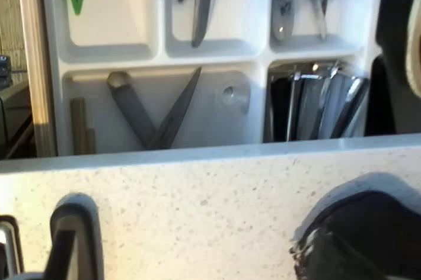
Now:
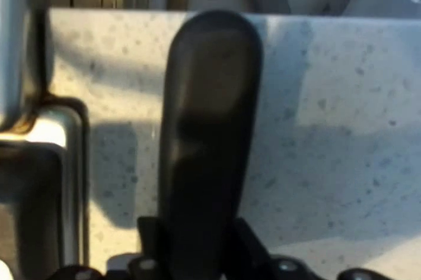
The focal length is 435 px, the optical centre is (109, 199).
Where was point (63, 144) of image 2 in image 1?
[4, 241]
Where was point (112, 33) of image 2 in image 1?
[24, 182]
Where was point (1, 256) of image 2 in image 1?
out of view
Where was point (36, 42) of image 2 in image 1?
out of view
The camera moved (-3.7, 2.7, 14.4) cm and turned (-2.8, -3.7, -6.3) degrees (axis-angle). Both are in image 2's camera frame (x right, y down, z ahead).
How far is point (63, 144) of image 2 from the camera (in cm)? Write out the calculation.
Match in image 1: (4, 241)
Lens distortion: small
Corrected for the turn = (4, 241) rotated by (2.8, 3.7, 6.3) degrees = (31, 209)
Disparity in y = 209 − 144 = 65 px
Pixels from centre = 209 − 199 = 10 px
Depth = (focal length × move down − pixels from centre × move ahead) / disparity = (435 × 2.7 − 10 × 14.4) / 65 = (1174.5 − 144) / 65 = 1030.5 / 65 = 15.9 cm
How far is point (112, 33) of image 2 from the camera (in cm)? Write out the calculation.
Match in image 1: (24, 182)
Lens distortion: small
Corrected for the turn = (24, 182) rotated by (2.8, 3.7, 6.3) degrees = (56, 153)
Disparity in y = 153 − 33 = 120 px
Pixels from centre = 153 − 199 = -46 px
Depth = (focal length × move down − pixels from centre × move ahead) / disparity = (435 × 2.7 − (-46) × 14.4) / 120 = (1174.5 − (-662.4)) / 120 = 1836.9 / 120 = 15.3 cm
